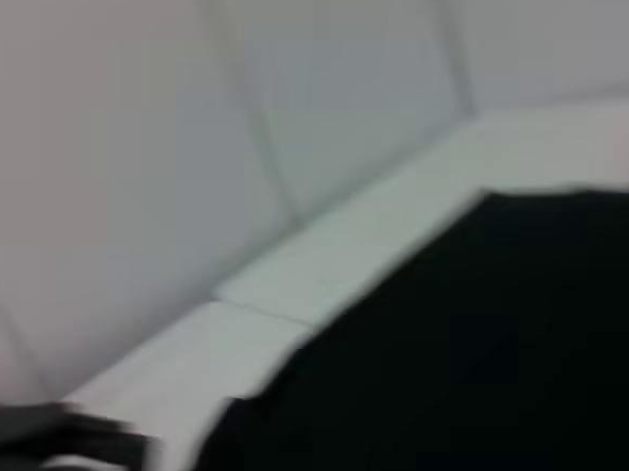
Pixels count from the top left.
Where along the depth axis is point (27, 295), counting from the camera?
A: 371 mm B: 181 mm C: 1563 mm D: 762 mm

D

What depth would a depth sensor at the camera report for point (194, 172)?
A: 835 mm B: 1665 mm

A

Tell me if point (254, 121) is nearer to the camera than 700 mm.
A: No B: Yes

A

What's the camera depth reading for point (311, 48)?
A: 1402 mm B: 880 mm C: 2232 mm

B

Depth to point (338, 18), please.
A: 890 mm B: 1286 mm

A

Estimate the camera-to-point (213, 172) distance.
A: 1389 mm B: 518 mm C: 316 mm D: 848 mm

D

